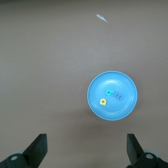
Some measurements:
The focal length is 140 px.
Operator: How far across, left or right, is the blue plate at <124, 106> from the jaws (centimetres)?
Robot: Probably 13 centimeters to the right.
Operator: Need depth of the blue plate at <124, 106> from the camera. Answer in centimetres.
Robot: Looks like 55 centimeters.
